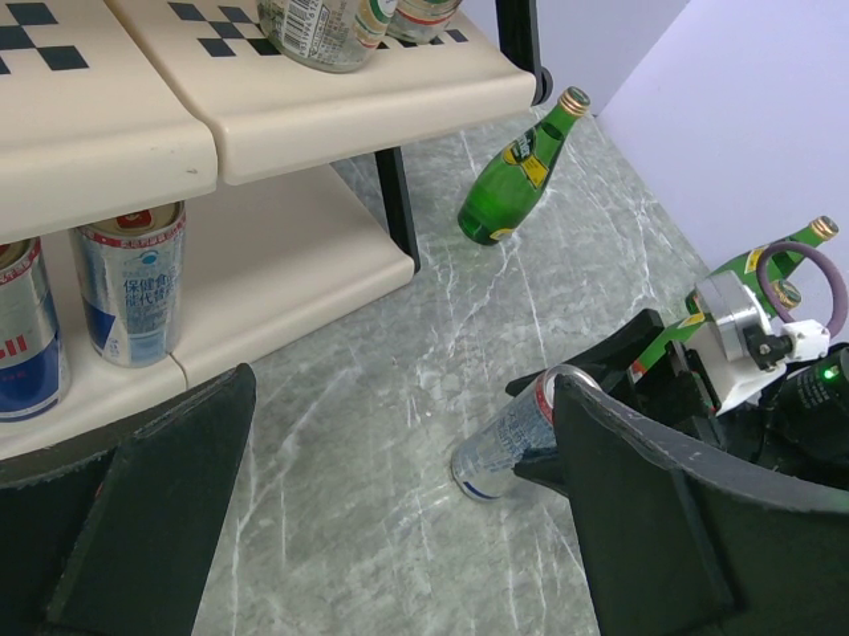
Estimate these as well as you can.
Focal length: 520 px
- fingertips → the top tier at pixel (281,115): 13 cm
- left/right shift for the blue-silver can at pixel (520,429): 7 cm right
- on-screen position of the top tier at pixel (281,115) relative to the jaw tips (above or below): above
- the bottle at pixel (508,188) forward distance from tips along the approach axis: 36 cm
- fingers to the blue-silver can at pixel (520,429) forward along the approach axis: 9 cm
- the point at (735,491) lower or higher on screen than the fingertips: lower
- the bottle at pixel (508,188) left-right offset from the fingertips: 9 cm right
